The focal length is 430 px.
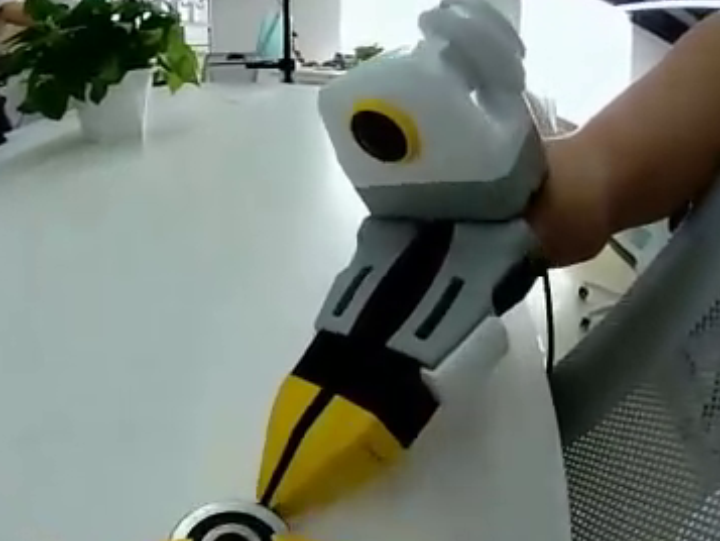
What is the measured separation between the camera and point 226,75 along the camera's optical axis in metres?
1.98

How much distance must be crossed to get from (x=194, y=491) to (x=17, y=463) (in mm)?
85

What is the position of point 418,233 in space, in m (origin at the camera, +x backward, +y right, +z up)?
(-0.167, 0.023, 0.015)

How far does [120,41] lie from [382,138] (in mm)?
636

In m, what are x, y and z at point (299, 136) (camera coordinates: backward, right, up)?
(-0.708, -0.093, 0.232)

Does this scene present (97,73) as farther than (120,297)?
Yes

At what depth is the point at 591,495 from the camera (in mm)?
173

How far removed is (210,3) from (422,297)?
188.71 inches

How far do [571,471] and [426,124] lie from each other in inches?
7.39

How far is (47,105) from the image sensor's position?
54.4 cm

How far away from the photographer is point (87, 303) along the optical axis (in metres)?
0.23

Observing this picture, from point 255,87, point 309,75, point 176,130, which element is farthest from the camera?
point 309,75

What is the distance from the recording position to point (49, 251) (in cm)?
29.1

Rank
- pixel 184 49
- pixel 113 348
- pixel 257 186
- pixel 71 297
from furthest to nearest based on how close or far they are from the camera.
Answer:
pixel 184 49 → pixel 257 186 → pixel 71 297 → pixel 113 348

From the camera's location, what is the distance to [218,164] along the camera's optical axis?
52.3 centimetres

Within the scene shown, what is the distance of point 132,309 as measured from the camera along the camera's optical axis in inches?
9.18

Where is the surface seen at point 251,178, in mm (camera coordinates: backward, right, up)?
(-473, -120, 108)

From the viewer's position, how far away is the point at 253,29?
393.1 cm

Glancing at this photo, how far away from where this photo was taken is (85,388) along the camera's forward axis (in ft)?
0.56

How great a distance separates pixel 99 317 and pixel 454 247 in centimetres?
20.5

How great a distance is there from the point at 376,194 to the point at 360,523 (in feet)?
0.41

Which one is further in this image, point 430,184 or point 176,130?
point 176,130
